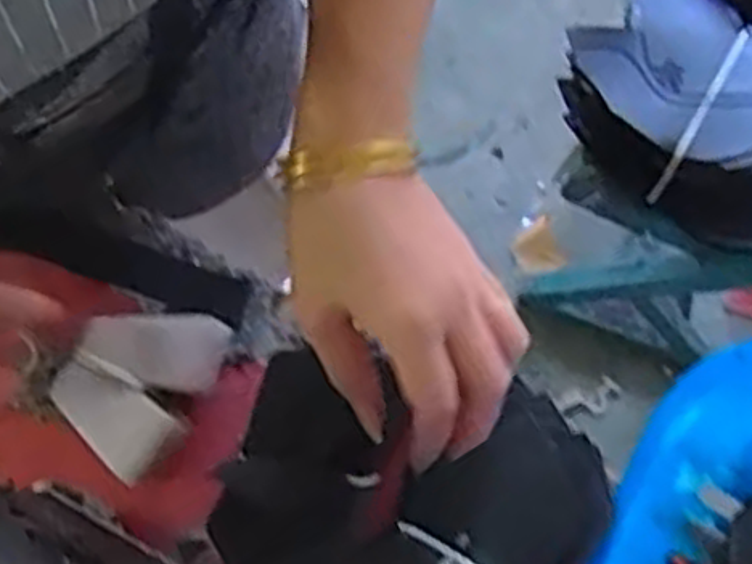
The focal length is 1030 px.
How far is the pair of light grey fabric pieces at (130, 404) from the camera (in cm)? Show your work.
Edge pixels: (211, 317), (110, 473)
Physical span ≈ 8.8 cm
Span in pixels = √((211 − 110)² + (473 − 317)²) = 186 px
Depth = focal length × physical span / span in pixels = 1030 × 8.8 / 186 = 48.7 cm
